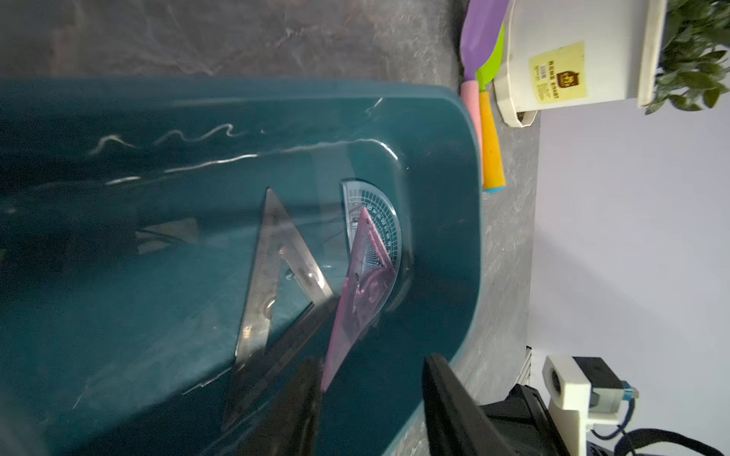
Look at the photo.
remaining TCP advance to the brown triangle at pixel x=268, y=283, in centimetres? The brown triangle at pixel x=268, y=283: 4.9 centimetres.
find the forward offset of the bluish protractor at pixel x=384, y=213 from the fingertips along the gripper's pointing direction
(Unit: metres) Estimated 0.120 metres.
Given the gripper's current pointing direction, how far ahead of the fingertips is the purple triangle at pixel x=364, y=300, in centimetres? 8.7 centimetres in the pointing direction.
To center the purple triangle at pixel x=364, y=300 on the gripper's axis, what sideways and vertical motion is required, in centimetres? To line the gripper up with the purple triangle at pixel x=364, y=300 in its own frame, it should move 0.2 centimetres to the left and 4.8 centimetres down.
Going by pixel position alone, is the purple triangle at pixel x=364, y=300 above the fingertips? Yes.
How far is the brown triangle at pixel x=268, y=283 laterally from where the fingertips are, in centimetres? 5.4 centimetres to the left to line up with the brown triangle at pixel x=268, y=283.
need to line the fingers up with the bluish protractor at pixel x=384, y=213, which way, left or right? Right, that's it.
